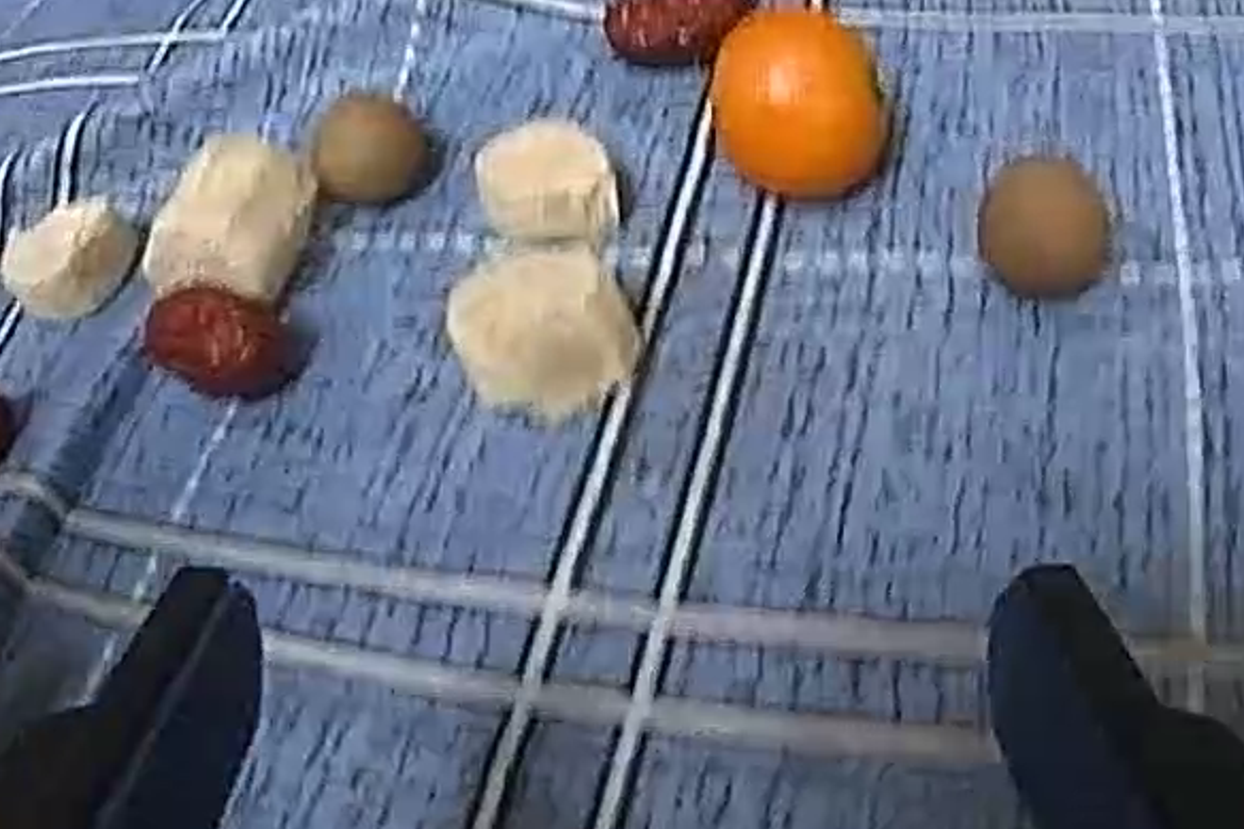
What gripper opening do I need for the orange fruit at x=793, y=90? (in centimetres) Looks like 2.8 centimetres.
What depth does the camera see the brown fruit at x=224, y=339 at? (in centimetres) It's roughly 20.1 centimetres from the lens.
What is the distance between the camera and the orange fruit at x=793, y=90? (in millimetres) The camera is 201 millimetres from the orange fruit at x=793, y=90.
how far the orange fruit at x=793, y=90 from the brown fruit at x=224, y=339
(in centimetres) About 9.7 centimetres.
